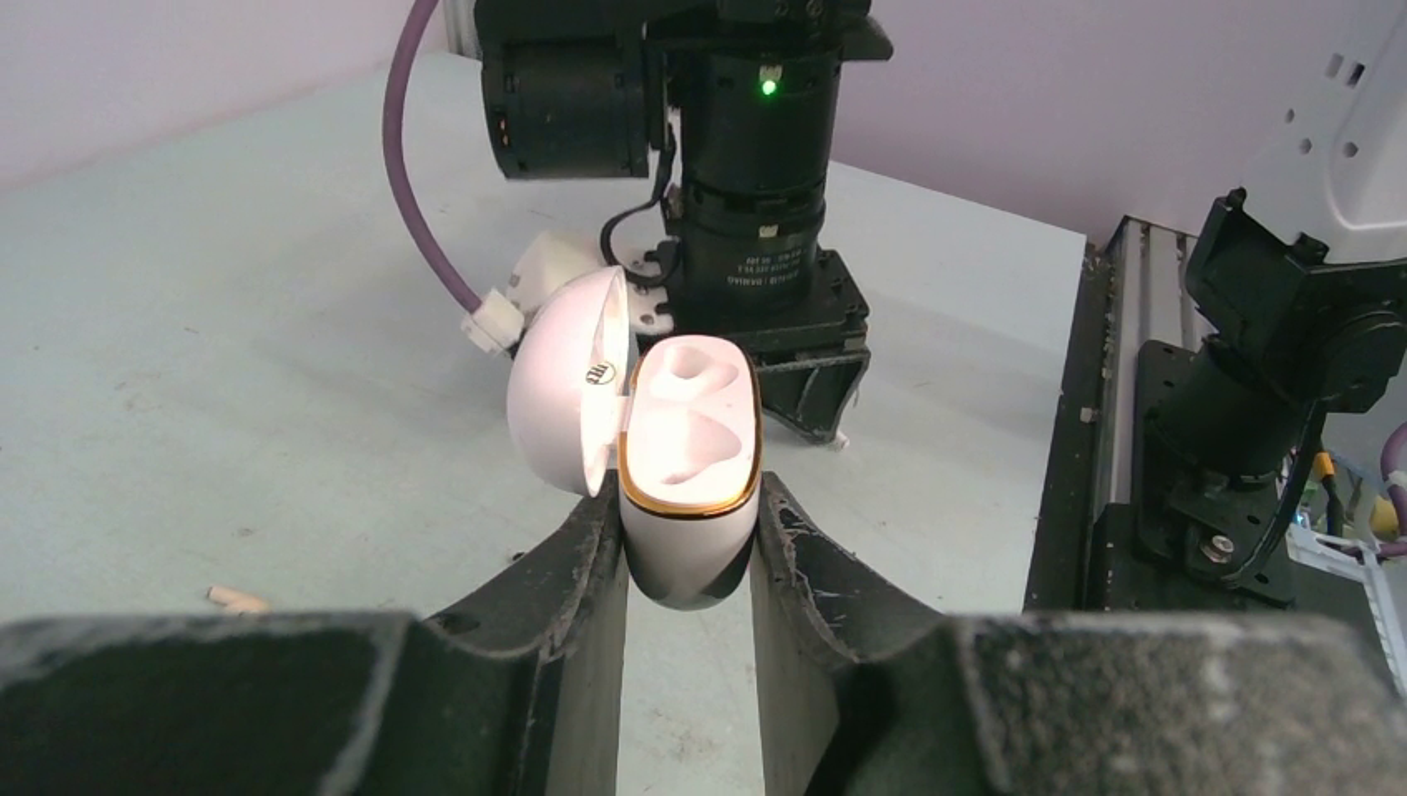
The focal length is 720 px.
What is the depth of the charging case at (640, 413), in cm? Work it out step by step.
True span ≈ 4.8 cm
Opposite edges: (544, 307), (751, 536)
Apparent span = √((751 - 544)² + (536 - 307)²) = 309 px
Depth = focal length · true span / apparent span = 720 · 4.8 / 309 = 11.2 cm
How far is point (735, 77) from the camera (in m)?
0.227
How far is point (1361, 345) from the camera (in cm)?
29.3
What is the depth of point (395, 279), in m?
0.465
